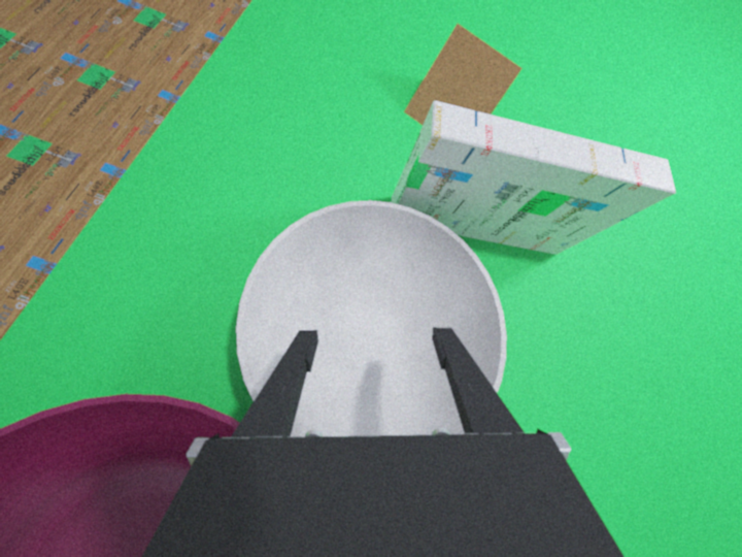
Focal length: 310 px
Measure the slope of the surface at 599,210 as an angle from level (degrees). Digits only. 90
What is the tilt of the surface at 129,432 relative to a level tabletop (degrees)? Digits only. 50
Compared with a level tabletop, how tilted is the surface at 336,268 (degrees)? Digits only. 32
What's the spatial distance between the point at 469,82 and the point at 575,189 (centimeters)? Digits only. 14.0
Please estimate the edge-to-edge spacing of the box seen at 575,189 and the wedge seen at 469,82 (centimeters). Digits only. 5.9
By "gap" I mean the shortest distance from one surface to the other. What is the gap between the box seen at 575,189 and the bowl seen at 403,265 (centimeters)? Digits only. 1.2
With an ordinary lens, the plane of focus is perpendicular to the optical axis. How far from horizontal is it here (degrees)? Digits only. 21
